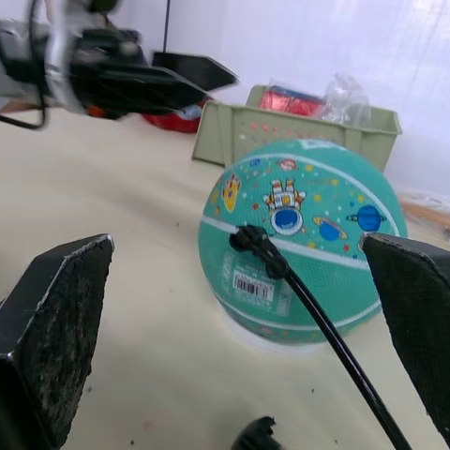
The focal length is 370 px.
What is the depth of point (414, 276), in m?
0.076
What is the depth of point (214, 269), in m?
0.278
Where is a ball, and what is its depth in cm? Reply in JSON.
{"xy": [312, 192], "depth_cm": 24.7}
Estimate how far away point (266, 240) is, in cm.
23.5
